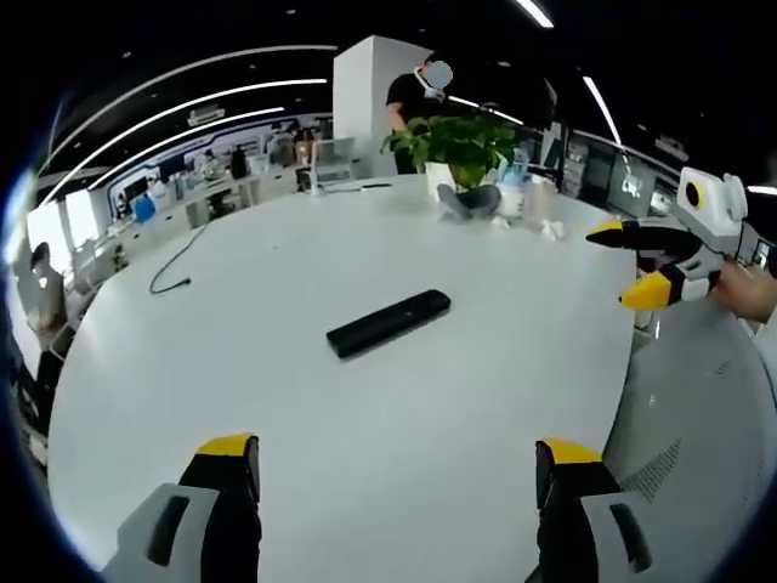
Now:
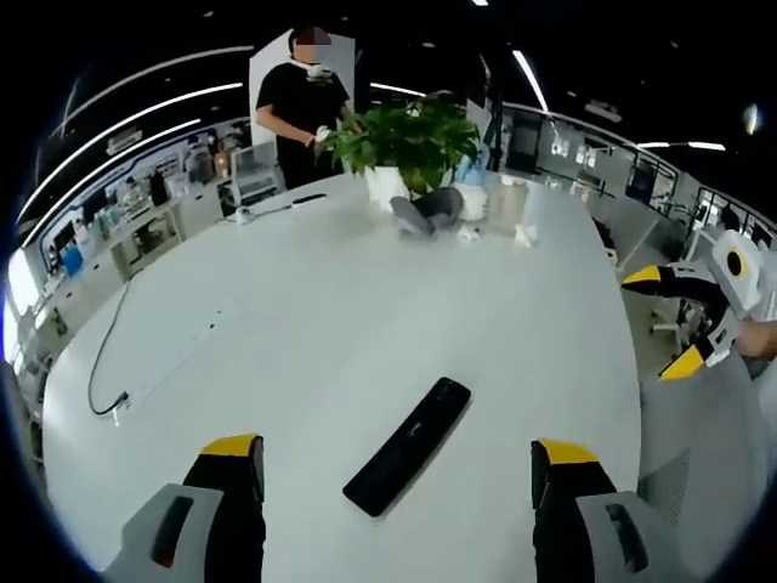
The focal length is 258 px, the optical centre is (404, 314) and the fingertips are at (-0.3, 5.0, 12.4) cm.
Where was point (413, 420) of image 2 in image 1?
[406, 308]
